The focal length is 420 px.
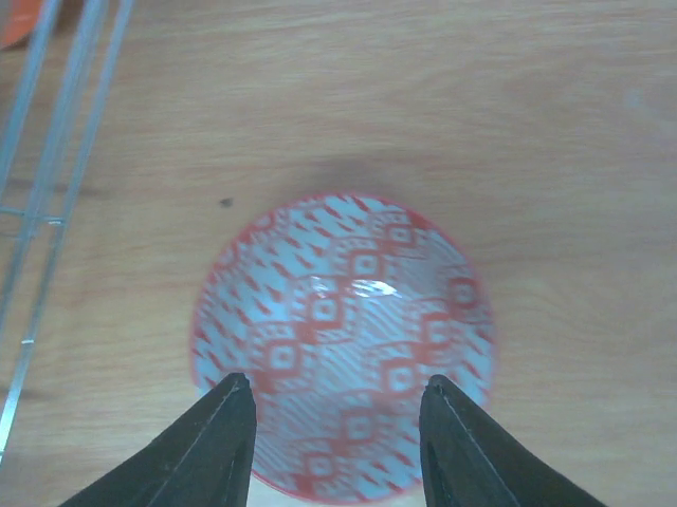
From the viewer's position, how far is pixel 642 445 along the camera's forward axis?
0.207 m

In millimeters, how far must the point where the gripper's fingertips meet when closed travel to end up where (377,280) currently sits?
112

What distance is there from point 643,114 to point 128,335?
30.3 cm

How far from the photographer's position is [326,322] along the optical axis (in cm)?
20.7

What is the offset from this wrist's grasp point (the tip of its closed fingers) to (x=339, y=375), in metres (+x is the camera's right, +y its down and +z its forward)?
(0.001, 0.027, 0.108)

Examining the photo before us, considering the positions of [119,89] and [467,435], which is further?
[119,89]

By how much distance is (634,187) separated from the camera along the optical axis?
0.222 m

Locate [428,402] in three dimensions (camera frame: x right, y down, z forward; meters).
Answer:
(0.020, 0.032, 0.087)

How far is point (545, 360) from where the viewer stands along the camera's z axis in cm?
21.2

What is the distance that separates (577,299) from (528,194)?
6.0cm

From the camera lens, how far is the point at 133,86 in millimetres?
233

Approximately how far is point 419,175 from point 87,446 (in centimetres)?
22.3

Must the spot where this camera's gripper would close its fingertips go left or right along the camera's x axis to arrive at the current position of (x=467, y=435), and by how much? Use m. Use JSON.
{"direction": "right", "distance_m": 0.020}

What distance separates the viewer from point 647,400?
20.9 centimetres

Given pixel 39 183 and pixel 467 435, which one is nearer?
pixel 467 435

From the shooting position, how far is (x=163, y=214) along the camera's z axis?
224mm

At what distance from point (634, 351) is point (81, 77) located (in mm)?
335

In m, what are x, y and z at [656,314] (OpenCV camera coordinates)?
(0.167, 0.033, 0.214)

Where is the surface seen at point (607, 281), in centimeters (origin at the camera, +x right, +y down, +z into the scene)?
(14.3, 1.6, 21.6)

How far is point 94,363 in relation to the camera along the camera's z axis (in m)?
0.216

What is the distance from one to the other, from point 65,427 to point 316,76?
23.0 centimetres

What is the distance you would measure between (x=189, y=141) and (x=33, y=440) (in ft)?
0.579

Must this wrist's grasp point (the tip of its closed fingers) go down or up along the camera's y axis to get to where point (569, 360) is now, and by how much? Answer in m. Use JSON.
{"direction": "down", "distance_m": 0.023}

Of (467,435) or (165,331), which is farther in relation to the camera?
(165,331)

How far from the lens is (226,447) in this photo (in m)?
0.075
